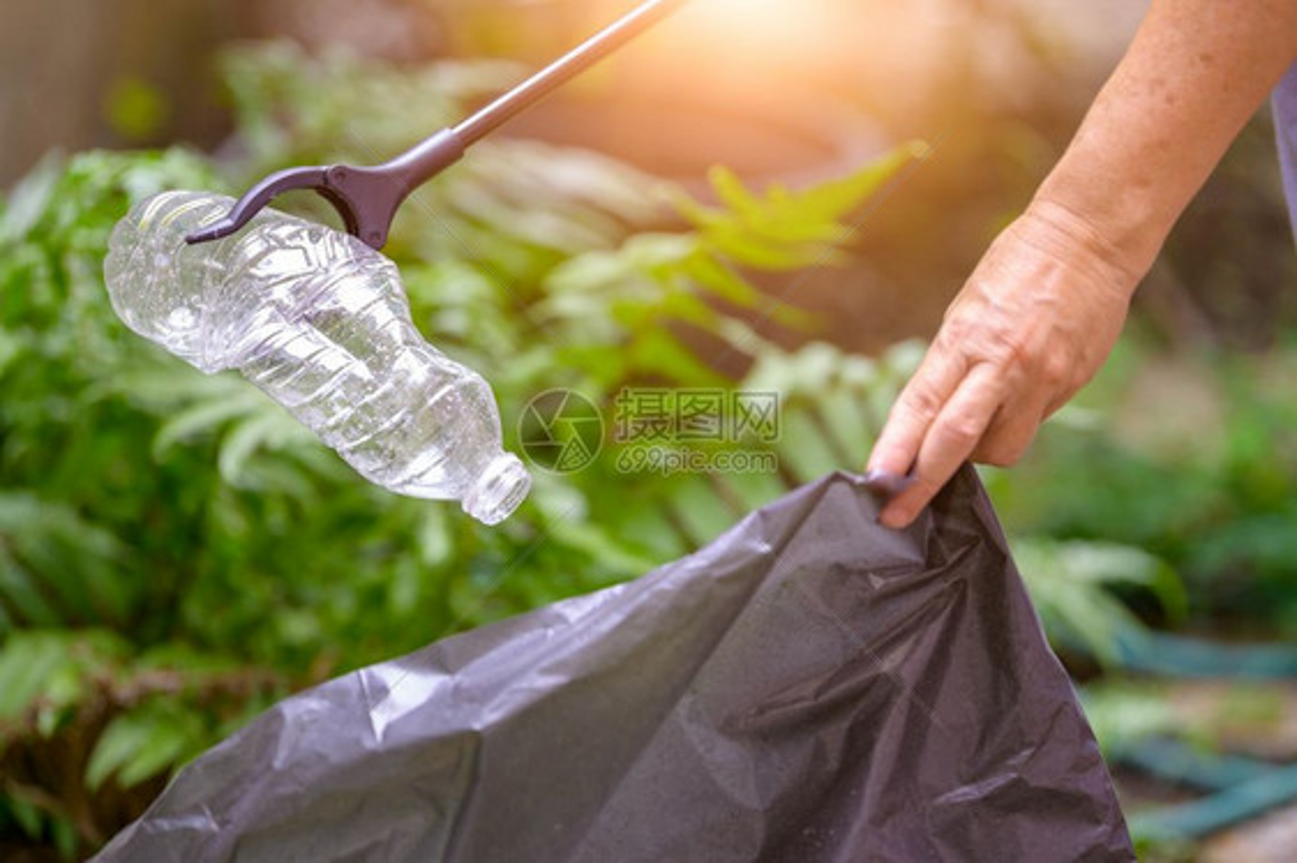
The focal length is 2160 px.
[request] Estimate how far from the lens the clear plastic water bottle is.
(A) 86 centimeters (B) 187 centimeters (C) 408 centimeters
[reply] A
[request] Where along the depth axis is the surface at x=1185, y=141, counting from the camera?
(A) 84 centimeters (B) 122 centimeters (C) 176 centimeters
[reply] A
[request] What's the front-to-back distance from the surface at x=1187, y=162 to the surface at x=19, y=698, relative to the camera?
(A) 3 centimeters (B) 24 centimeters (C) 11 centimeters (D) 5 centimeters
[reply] B
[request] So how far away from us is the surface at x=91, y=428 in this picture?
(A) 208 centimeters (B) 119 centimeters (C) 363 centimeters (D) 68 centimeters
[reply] B
